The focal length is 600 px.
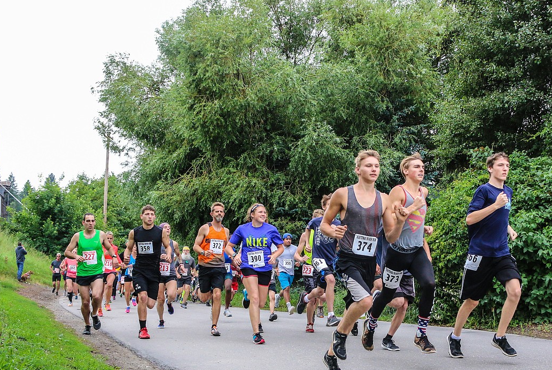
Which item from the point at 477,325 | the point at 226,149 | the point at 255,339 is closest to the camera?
the point at 255,339

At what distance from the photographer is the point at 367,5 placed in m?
27.3

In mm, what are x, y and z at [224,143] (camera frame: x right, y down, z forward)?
(-2065, -1639, 24070)

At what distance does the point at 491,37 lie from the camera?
16146 mm

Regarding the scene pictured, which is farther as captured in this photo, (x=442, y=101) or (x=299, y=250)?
(x=442, y=101)

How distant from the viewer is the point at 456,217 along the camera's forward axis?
462 inches

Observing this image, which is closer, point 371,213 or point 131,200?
point 371,213

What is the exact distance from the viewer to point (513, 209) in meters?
10.9

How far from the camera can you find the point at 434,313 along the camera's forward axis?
12.1 m

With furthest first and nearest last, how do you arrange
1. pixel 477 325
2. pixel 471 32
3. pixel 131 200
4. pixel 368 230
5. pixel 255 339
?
pixel 131 200 → pixel 471 32 → pixel 477 325 → pixel 255 339 → pixel 368 230

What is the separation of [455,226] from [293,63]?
56.3 feet

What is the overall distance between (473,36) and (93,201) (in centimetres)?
6763

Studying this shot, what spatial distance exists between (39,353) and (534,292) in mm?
7687

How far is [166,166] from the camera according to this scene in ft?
86.3

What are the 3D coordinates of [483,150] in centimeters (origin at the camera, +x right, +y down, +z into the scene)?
(482, -81, 1407)

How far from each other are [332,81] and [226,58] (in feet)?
14.0

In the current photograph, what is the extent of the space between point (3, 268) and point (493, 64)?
74.0 feet

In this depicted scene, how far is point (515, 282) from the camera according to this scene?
6667 millimetres

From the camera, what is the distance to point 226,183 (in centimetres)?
2371

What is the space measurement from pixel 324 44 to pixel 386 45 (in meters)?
3.07

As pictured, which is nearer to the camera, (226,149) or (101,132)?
(226,149)

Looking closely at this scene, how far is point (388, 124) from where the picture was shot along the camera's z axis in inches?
984

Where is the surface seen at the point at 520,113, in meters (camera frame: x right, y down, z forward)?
(6.54, -1.91, 16.19)
